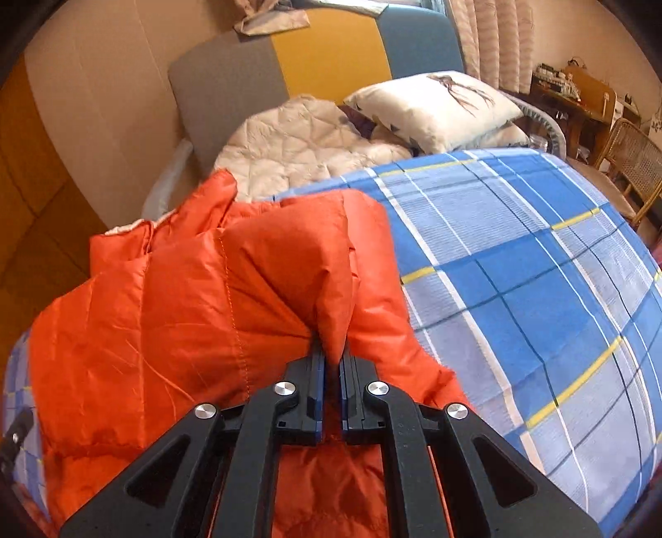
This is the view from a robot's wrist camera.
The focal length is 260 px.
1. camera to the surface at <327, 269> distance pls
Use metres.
Maybe 0.112 m.
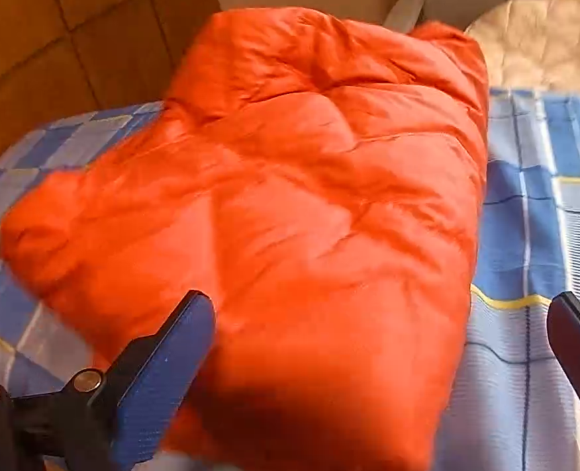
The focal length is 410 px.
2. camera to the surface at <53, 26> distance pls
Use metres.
Maybe 1.050 m.
